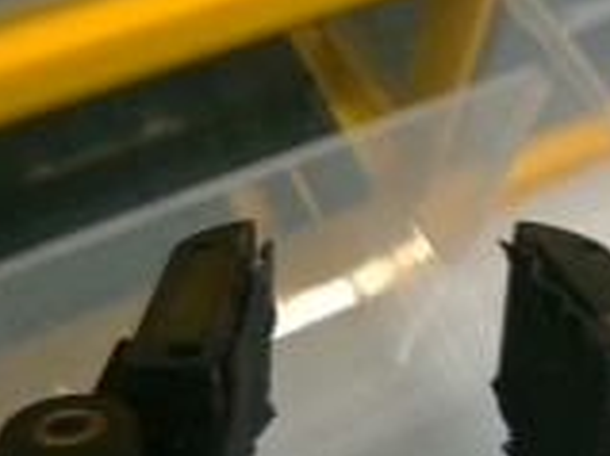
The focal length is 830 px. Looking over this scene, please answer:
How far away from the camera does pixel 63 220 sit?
0.704ft

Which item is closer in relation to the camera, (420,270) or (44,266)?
(44,266)

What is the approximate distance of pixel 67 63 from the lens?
0.374ft

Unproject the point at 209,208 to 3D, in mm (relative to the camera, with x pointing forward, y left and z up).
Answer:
(113, 13, 3)

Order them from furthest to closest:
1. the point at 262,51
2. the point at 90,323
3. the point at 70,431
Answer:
the point at 262,51 → the point at 90,323 → the point at 70,431

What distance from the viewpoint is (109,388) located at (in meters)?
0.079

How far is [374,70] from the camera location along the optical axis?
0.685 ft

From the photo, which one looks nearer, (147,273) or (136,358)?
(136,358)

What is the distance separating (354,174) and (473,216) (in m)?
0.053

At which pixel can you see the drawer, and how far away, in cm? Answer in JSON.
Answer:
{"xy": [74, 323], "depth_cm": 13.5}

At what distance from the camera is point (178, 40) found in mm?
120

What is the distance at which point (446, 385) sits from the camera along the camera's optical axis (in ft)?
0.694

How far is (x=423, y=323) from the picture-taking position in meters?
0.219

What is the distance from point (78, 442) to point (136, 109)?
0.544 ft

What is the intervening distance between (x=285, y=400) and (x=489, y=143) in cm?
8.7

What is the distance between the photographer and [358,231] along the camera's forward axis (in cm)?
16.4

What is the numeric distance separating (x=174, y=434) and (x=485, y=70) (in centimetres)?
10.9

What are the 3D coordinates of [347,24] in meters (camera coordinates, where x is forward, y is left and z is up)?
(0.214, -0.011, 0.052)
